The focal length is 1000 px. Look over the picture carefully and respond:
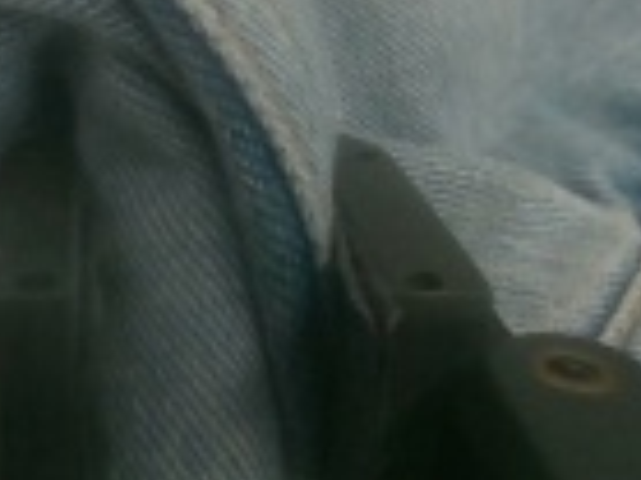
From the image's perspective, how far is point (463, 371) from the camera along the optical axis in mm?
78

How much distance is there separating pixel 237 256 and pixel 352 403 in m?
0.015

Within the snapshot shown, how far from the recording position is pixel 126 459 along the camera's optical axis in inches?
3.23

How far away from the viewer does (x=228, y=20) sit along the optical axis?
0.078 m

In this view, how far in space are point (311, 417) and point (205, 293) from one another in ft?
0.046

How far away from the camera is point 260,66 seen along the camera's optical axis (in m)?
0.081

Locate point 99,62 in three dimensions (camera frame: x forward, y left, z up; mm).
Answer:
(84, 19, 15)

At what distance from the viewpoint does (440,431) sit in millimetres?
80

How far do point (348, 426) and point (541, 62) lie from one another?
0.290ft

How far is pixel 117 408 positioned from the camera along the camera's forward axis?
83 millimetres

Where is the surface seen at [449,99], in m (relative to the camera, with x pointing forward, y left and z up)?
(0.140, -0.017, 0.019)

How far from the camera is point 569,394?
7.3 cm

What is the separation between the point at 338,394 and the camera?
8.4cm

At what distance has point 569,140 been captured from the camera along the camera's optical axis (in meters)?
0.155

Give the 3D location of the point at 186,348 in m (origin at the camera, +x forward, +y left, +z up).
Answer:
(0.083, 0.011, -0.009)

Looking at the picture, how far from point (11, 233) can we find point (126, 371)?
0.015m
